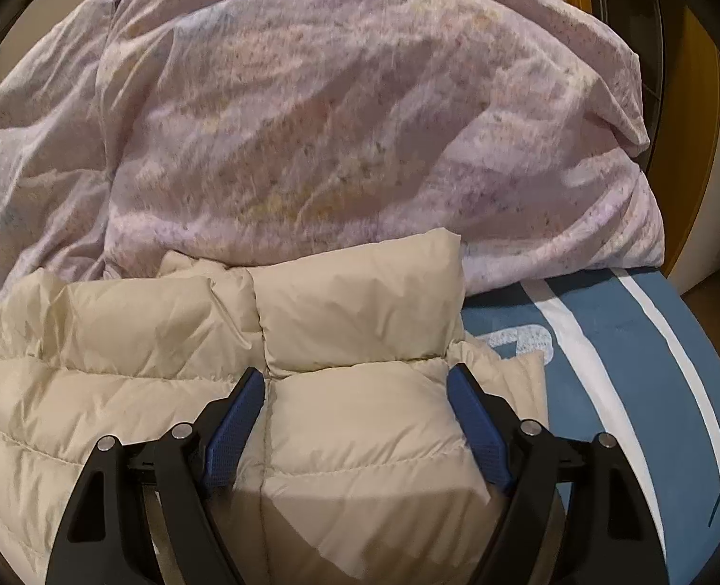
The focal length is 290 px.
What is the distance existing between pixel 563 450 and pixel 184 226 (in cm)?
22.3

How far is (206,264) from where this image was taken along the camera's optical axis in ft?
0.554

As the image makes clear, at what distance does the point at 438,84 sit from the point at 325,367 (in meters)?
0.149

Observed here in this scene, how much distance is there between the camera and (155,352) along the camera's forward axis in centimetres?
11.1

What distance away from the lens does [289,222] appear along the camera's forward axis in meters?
0.165

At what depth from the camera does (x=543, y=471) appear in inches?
2.02

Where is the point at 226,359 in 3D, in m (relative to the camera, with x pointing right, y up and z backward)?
(-0.059, -0.029, -0.117)

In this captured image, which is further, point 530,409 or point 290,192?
point 290,192

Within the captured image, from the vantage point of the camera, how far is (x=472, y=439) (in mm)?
83

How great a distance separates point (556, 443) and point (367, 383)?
73 millimetres

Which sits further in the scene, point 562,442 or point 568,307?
point 568,307

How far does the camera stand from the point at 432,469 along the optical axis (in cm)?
8.0

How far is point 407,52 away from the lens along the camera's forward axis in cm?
10.8

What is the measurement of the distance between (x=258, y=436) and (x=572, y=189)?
217 millimetres

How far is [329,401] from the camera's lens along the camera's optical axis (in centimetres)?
10.5

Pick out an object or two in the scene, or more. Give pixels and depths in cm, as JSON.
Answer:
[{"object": "duvet", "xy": [334, 127], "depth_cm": 13.3}]

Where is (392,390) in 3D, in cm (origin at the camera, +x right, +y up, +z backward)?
(1.2, -3.7, -10.7)

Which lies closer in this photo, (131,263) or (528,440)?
(528,440)
